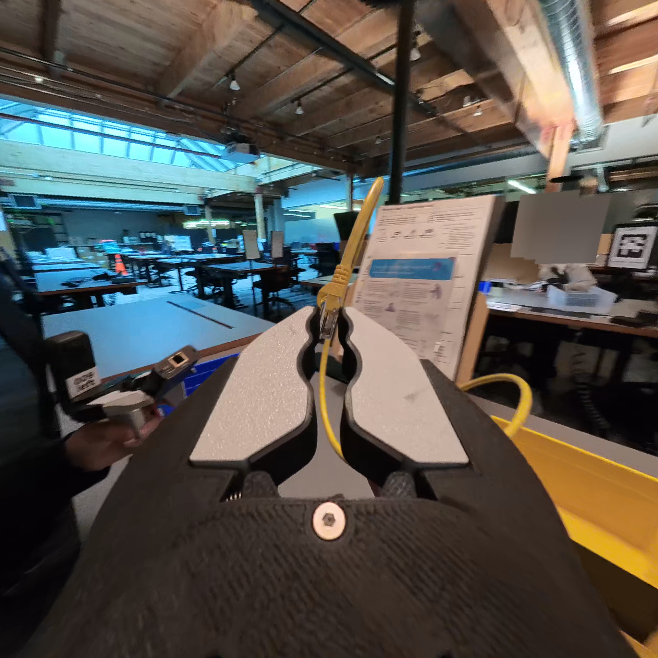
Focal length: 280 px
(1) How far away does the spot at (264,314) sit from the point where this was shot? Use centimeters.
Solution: roughly 403.9 centimeters
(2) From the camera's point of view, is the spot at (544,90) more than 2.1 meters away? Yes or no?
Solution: yes
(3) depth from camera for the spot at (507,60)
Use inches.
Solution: roughly 115.2 inches
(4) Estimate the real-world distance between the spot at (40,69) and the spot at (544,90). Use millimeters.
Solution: roughly 6559 millimeters
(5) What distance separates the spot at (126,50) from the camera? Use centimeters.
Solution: roughly 357.2 centimeters
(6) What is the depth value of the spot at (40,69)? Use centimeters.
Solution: roughly 358.4 centimeters
